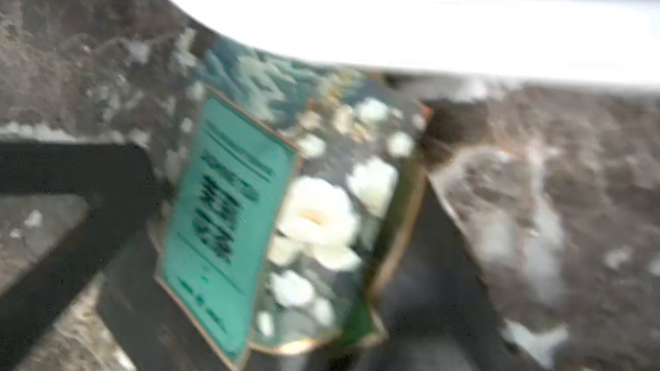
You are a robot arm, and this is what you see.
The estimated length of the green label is 4 cm.
